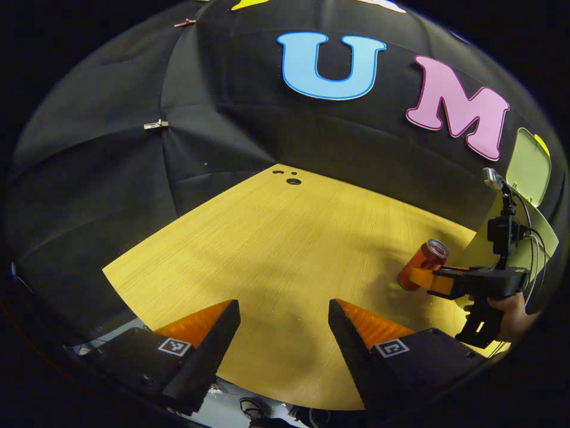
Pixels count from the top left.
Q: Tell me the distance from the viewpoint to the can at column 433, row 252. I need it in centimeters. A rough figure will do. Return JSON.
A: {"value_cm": 24}
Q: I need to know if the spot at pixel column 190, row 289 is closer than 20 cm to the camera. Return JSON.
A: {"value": false}
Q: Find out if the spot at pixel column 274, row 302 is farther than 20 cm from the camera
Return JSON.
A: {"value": true}
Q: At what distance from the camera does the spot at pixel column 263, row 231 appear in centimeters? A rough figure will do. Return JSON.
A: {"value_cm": 43}
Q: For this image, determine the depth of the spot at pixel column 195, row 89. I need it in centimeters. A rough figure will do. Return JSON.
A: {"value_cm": 55}
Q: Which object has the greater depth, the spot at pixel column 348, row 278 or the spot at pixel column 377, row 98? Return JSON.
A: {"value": "spot at pixel column 377, row 98"}
